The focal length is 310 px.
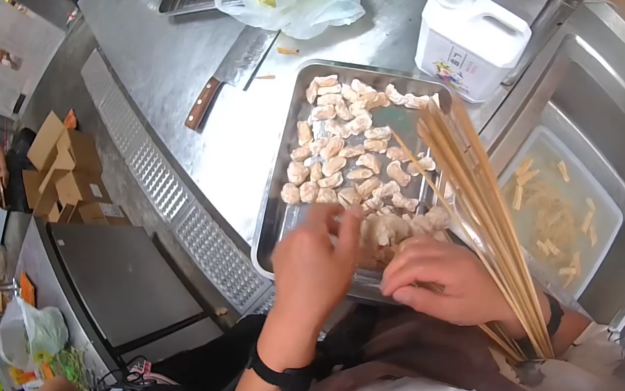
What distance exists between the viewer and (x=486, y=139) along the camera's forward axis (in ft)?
1.66

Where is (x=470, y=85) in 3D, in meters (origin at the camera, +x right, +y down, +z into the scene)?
(0.257, -0.178, 0.443)

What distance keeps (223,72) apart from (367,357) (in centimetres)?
59.9

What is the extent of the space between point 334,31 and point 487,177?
1.581ft

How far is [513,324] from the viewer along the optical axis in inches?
9.78

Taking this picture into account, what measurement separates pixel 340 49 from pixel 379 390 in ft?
1.90

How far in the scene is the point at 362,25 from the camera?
0.58 m

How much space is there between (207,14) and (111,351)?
3.545 feet

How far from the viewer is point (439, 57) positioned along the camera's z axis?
16.74 inches

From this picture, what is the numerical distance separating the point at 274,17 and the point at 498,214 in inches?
19.29

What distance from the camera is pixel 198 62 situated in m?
0.66

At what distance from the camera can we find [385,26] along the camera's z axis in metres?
0.55

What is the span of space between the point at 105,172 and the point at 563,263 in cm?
249.2

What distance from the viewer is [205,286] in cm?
162.5

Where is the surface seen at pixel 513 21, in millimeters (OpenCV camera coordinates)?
(249, -216, 287)

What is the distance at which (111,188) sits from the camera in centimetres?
184.2

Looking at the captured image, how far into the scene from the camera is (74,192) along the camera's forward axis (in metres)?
1.51

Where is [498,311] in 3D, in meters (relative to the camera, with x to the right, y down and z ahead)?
(0.168, 0.114, 0.239)
